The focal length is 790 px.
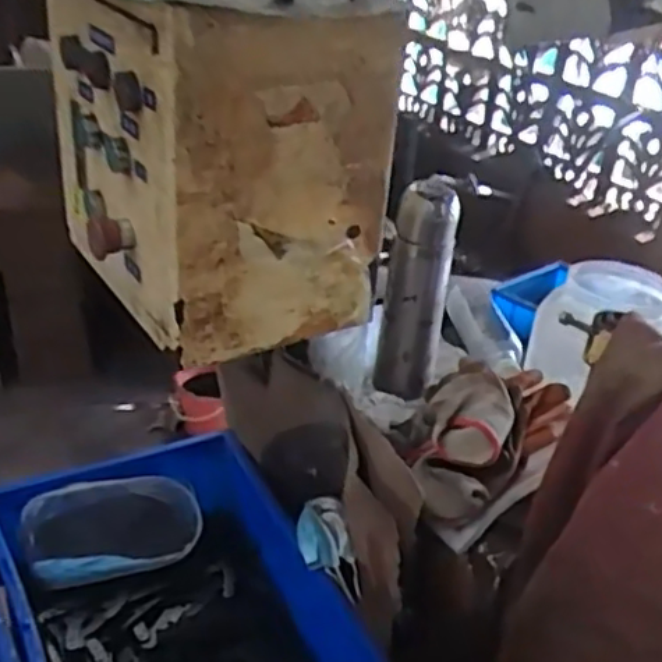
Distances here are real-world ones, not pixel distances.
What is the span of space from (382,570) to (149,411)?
1.69 metres

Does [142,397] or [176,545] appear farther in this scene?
[142,397]

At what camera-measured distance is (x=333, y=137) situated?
0.64 m

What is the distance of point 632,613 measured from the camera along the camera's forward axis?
1.772 ft

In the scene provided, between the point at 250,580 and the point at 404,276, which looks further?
the point at 250,580

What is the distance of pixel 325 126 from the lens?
2.064ft

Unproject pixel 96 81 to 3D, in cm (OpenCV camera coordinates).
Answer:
(-19.5, -20.8, 67.9)

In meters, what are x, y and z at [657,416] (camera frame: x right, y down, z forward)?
(0.250, 0.065, 0.594)

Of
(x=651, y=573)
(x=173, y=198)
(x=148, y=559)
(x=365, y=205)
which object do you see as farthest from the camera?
(x=148, y=559)

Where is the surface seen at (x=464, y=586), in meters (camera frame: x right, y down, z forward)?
(0.124, 0.237, 0.730)

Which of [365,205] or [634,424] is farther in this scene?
[365,205]

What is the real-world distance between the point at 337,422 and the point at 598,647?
337 millimetres

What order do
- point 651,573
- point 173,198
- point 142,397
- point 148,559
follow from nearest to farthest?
1. point 651,573
2. point 173,198
3. point 148,559
4. point 142,397

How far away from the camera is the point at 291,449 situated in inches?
35.15

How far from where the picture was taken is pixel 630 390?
62.2 centimetres

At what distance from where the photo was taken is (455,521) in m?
0.71

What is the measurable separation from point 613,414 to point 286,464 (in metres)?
0.41

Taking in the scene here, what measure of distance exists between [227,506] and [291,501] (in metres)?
0.10

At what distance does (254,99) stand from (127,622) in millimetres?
595

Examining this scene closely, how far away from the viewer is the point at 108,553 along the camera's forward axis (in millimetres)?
930

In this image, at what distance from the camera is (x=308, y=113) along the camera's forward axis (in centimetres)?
61.4

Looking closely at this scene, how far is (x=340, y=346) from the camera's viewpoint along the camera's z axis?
2.888 ft

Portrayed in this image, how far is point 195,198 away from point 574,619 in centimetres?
42.3
